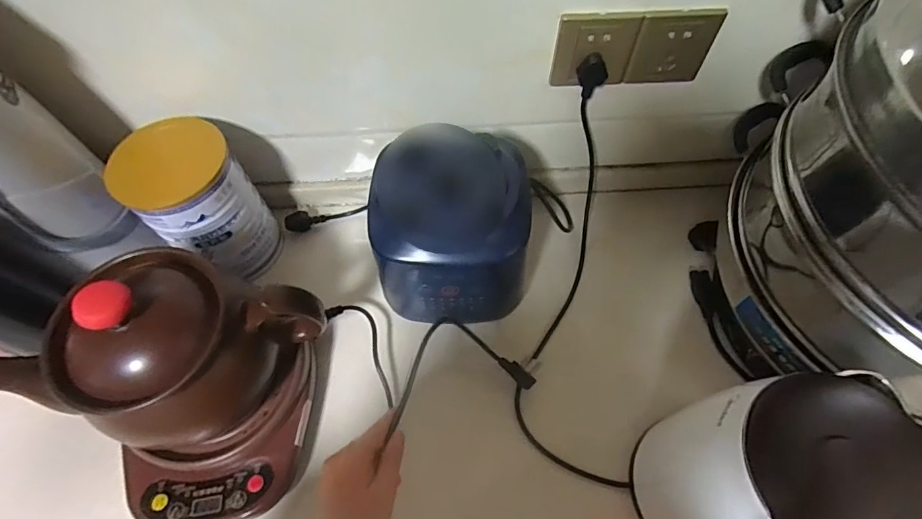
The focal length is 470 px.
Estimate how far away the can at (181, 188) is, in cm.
60.3
